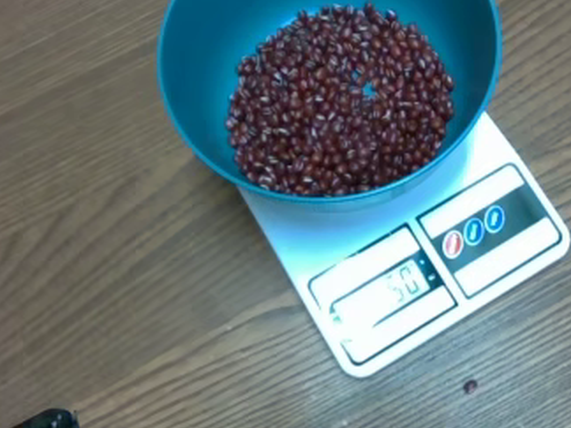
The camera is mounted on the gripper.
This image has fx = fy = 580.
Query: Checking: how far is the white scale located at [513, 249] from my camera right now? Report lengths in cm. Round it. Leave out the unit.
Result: 33
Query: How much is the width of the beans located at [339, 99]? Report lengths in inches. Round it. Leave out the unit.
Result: 5
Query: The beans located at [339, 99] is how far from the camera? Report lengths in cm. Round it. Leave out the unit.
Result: 32
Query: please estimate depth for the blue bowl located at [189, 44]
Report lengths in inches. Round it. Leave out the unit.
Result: 12
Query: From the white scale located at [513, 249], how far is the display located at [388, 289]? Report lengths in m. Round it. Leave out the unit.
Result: 0.08
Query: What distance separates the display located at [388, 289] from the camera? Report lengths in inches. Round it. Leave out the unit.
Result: 13
